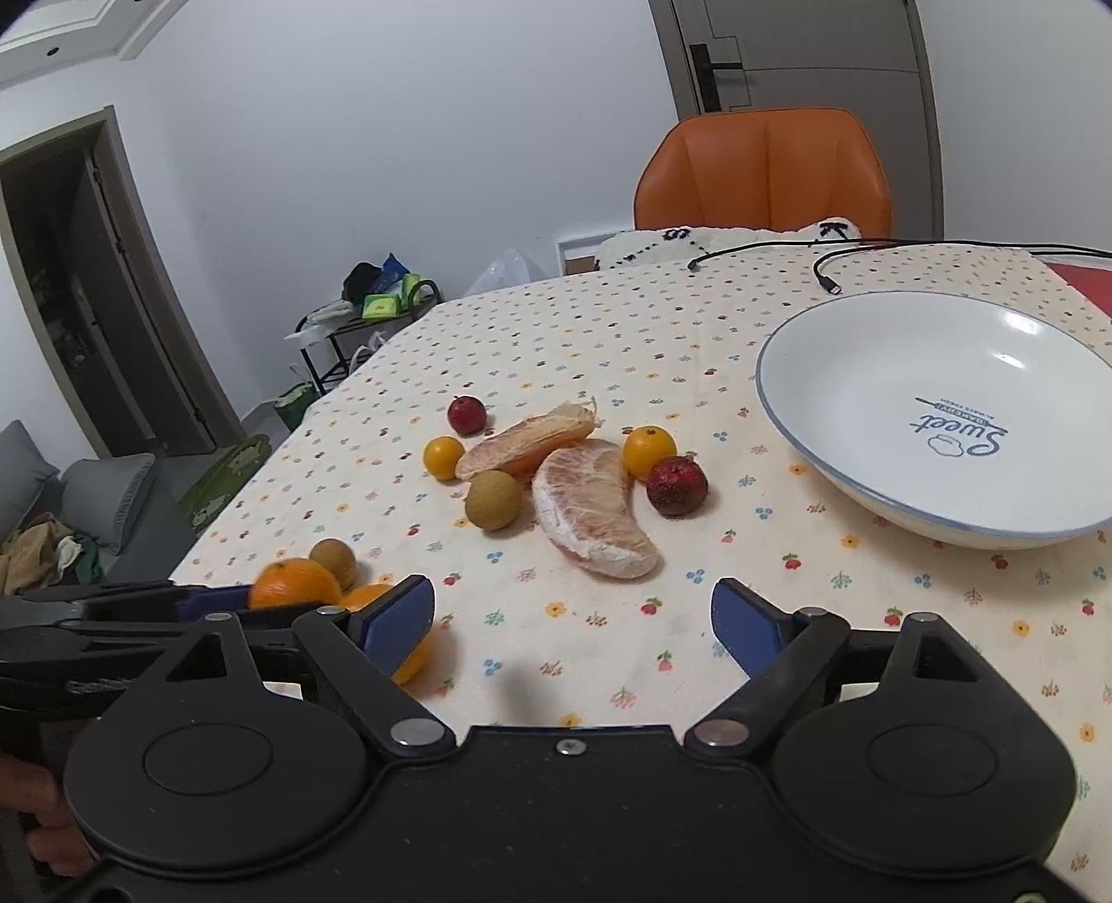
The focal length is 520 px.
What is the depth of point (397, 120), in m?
1.545
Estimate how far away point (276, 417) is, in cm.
246.5
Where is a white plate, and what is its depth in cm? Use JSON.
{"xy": [963, 418], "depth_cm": 21.2}
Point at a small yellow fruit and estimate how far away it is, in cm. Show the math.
Pixel: (445, 449)
Opposite edges: (434, 477), (449, 436)
Apparent size = sqrt((449 - 434)**2 + (477 - 436)**2) = 44 px
Physical size ~ 2.4 cm
Distance from the camera = focal length * physical size / apparent size = 520 * 2.4 / 44 = 28.4 cm
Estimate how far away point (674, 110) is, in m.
1.380
